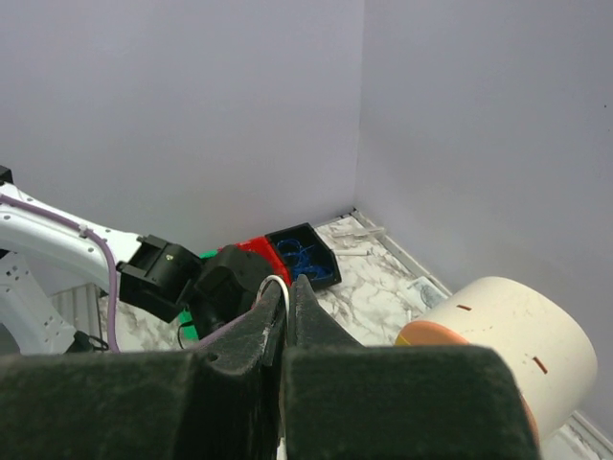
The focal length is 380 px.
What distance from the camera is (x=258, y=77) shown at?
32.50 inches

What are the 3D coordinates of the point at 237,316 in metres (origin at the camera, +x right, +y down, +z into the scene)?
(-0.080, 0.093, 0.417)

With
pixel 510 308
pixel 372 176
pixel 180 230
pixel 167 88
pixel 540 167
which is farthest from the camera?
pixel 372 176

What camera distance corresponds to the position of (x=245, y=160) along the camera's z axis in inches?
36.41

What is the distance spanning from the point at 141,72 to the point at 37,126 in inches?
8.36

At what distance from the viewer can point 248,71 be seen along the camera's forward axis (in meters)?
0.810

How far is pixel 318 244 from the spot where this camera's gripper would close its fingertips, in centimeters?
77.3

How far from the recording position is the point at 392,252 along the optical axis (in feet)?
3.298

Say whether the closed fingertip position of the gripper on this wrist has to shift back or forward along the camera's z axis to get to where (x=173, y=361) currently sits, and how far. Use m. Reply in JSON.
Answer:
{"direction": "back", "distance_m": 0.116}

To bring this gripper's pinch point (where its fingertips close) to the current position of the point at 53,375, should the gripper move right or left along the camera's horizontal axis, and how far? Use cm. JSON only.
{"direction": "left", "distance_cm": 1.7}

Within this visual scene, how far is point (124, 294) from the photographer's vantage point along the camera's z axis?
42.3 centimetres

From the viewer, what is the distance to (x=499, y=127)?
25.16 inches

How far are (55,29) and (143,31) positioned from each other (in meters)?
0.138

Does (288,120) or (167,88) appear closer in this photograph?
(167,88)

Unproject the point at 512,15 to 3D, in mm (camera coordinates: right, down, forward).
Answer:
(309, -329, 562)

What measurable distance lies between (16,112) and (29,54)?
106mm

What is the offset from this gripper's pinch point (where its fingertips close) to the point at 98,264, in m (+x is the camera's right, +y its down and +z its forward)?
(-0.226, 0.015, 0.260)

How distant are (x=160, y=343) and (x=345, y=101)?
72.3 cm

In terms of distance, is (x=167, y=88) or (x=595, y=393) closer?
(x=595, y=393)

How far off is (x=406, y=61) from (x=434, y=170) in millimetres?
237

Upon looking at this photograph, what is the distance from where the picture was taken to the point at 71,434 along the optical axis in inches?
1.15

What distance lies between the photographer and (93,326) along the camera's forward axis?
0.812 m

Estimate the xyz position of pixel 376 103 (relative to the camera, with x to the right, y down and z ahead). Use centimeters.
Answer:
(16.7, -31.8, 92.6)

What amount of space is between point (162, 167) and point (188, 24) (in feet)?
0.977

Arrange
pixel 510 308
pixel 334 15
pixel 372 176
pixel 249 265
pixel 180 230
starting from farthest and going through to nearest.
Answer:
1. pixel 372 176
2. pixel 180 230
3. pixel 334 15
4. pixel 510 308
5. pixel 249 265

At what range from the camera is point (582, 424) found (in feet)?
2.123

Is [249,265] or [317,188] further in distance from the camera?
[317,188]
